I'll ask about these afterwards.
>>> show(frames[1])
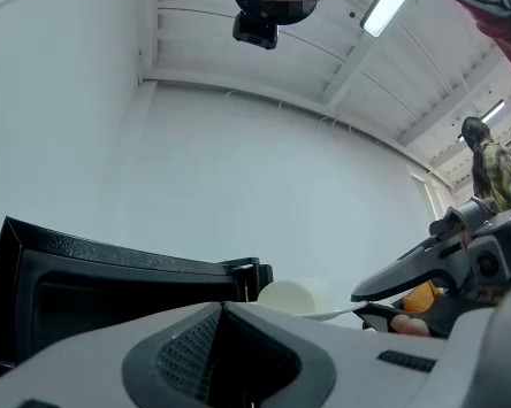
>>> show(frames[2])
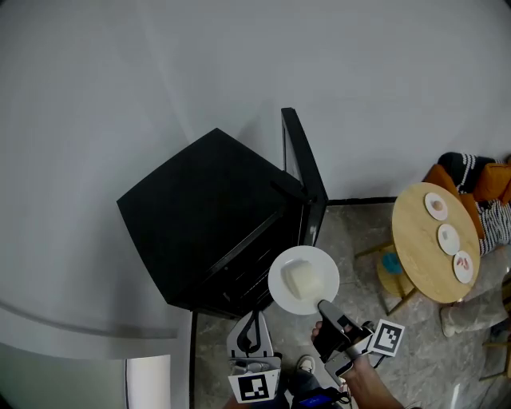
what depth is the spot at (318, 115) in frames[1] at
203.7 centimeters
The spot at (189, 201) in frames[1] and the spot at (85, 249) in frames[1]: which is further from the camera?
the spot at (189, 201) in frames[1]
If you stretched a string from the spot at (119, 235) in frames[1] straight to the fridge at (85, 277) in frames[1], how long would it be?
90.4 centimeters
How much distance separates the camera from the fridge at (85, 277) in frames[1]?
11.2 centimeters
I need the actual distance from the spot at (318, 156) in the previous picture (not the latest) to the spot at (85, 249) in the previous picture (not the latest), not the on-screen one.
182.5 centimeters
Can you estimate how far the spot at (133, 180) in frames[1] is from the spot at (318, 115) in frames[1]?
212.0 centimeters
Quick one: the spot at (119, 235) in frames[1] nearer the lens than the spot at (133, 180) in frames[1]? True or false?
true
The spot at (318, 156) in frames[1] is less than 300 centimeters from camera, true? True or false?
true
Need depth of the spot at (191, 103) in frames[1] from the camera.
143.3 centimeters
